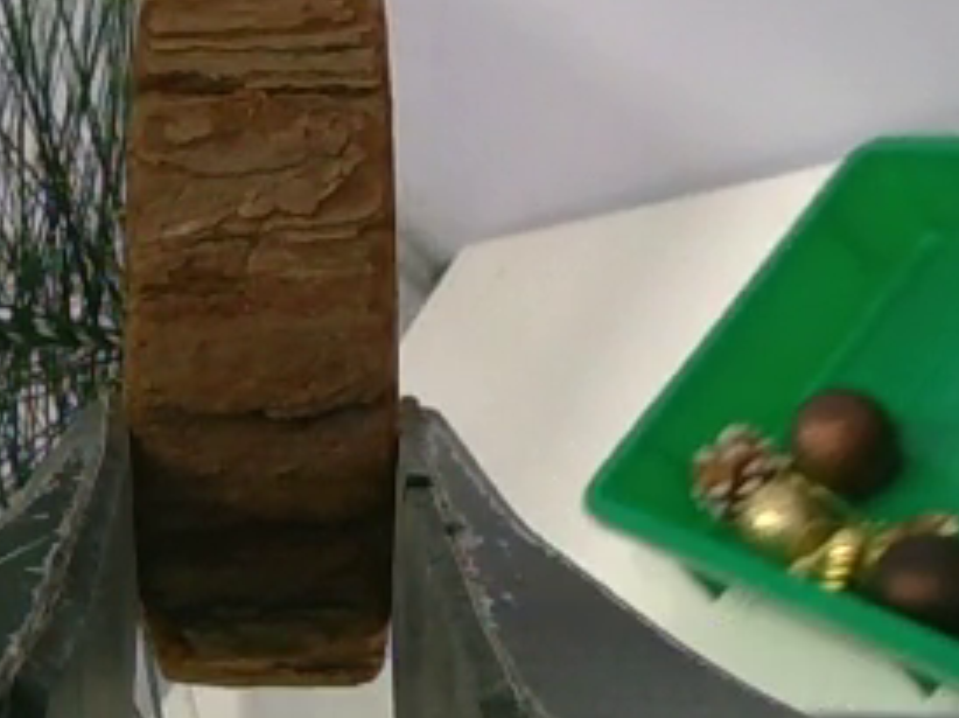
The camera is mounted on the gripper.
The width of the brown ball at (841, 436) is 43 mm.
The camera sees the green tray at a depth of 680 mm.
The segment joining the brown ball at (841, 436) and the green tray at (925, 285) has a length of 133 mm.
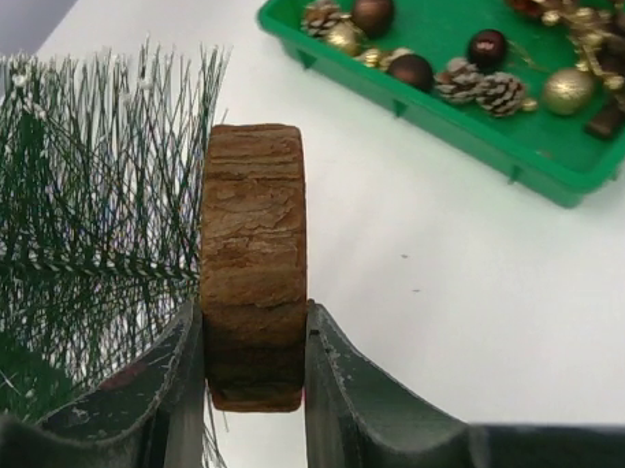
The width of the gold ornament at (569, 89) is 37 mm.
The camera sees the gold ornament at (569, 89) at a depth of 435 mm.
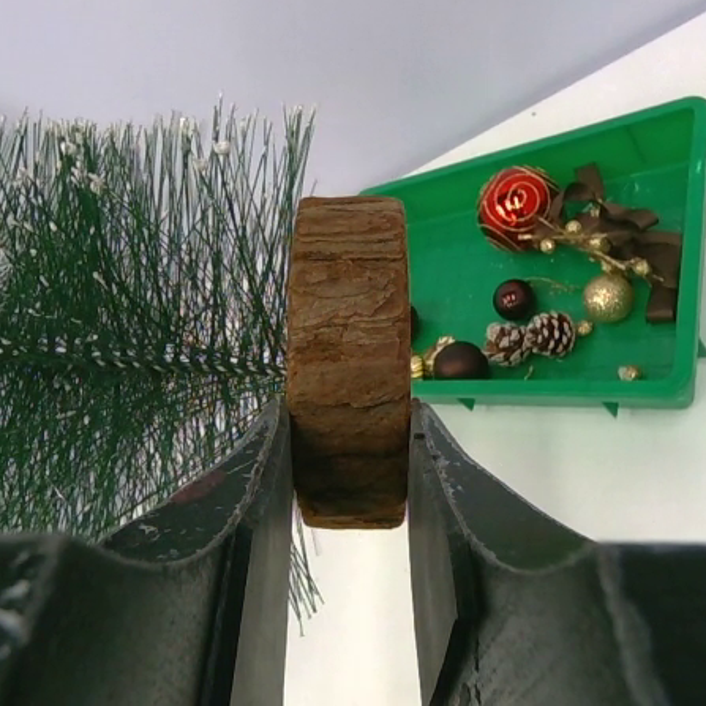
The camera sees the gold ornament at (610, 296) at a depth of 471 mm.
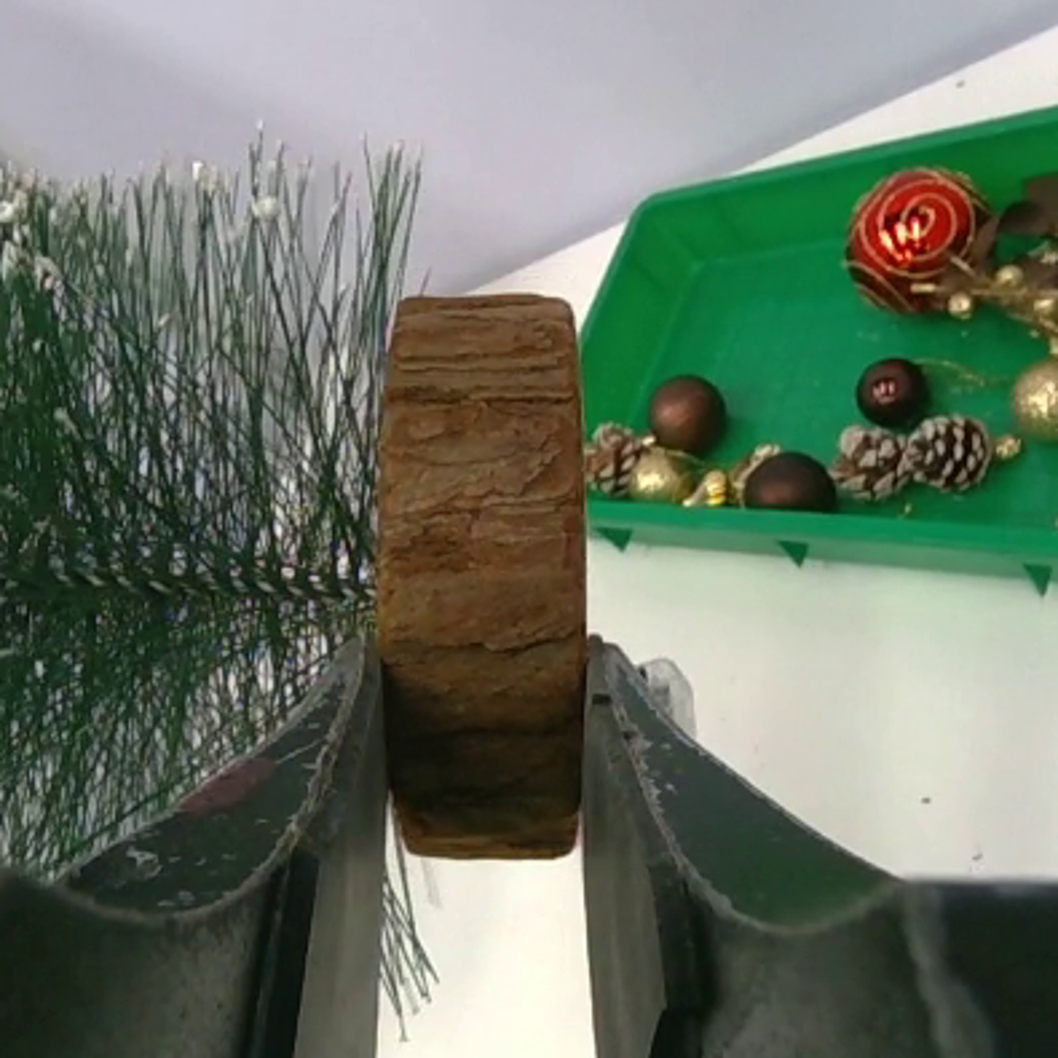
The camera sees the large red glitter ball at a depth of 533 mm.
